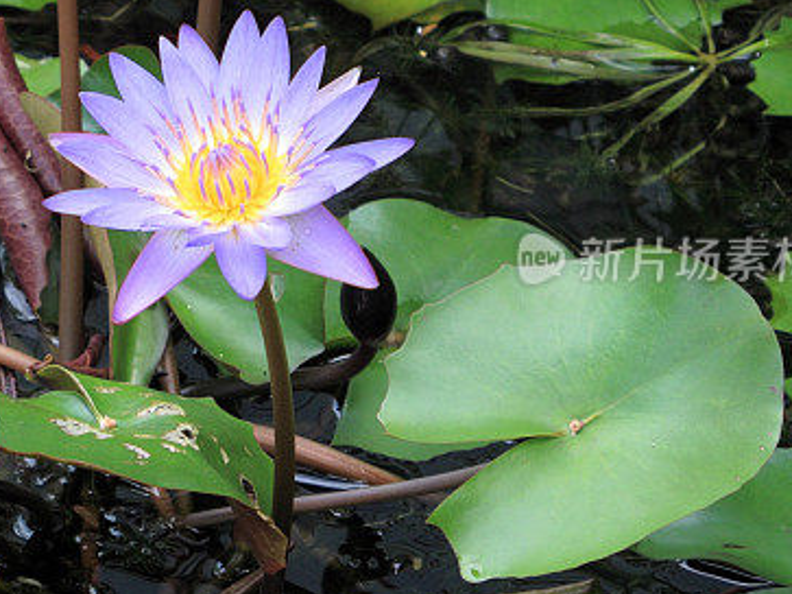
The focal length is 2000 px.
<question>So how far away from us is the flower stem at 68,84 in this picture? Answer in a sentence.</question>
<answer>Along the camera's viewing axis, the flower stem at 68,84 is 73.3 cm out.</answer>
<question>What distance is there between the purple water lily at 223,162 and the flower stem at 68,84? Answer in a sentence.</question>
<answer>From the purple water lily at 223,162 to the flower stem at 68,84 it is 12.6 cm.</answer>
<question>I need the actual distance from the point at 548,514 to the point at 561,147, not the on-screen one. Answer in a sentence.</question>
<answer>The direct distance between the point at 548,514 and the point at 561,147 works out to 28.8 cm.</answer>
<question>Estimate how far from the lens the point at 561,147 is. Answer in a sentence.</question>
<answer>Looking through the camera, the point at 561,147 is about 91.0 cm away.</answer>
